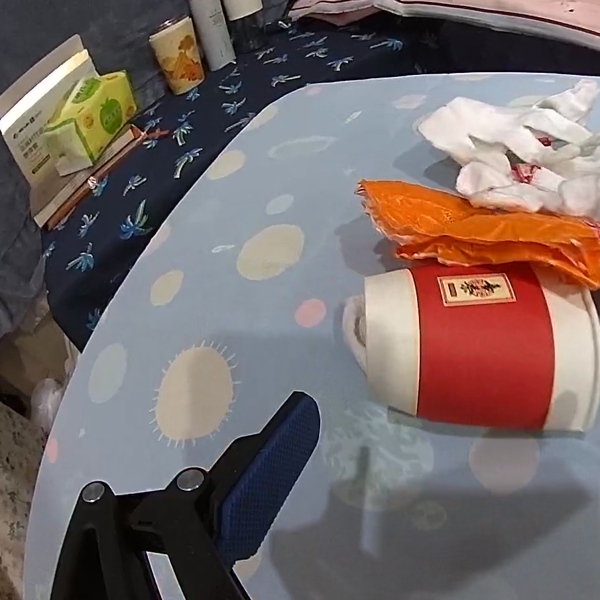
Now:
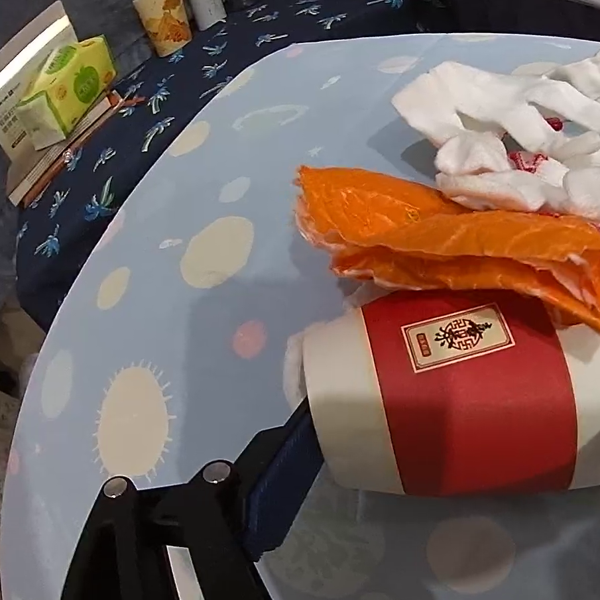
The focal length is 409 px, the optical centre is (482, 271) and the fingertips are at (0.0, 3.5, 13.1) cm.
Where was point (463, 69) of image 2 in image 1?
[472, 103]
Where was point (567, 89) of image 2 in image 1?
[553, 115]
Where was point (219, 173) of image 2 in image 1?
[262, 191]
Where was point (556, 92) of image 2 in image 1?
[545, 117]
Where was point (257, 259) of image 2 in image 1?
[310, 254]
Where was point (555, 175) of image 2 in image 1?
[549, 182]
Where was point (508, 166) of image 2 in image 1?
[513, 177]
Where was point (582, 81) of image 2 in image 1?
[564, 108]
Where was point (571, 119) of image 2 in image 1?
[557, 137]
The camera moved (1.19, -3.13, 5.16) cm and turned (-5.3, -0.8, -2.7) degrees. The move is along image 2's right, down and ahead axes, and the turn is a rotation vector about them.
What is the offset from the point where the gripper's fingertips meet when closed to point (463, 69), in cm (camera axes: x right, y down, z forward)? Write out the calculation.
Match in image 1: (472, 103)
Lens distortion: large, but it mostly cancels out here
Without the rotation = (472, 103) rotated by (5.3, 0.8, 2.7) degrees = (487, 57)
Disparity in x = 487 - 463 = 24 px
Pixels from centre = 487 - 482 = 5 px
Depth = (focal length * move right - pixels from centre * move ahead) / disparity = (409 * 1.19 - 5 * 5.16) / 24 = (486.71 - 25.8) / 24 = 460.91 / 24 = 19.2 cm
Right of the camera ~ -1.0 cm
Down from the camera ~ -10.4 cm
Offset = (right, down, depth) - fingertips = (-1.0, -10.4, 19.2) - (0.0, 3.5, 13.1) = (-1.0, -13.9, 6.1) cm
Is that point where the fingertips would close? no
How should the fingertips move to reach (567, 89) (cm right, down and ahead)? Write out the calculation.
Match in image 1: (553, 115)
Lens distortion: too large to triangulate
Estimated depth ~ 18.7 cm
Right of the camera ~ 4.3 cm
Down from the camera ~ -9.1 cm
Offset = (right, down, depth) - fingertips = (4.3, -9.1, 18.7) - (0.0, 3.5, 13.1) = (4.3, -12.6, 5.6) cm
Is that point where the fingertips would close? no
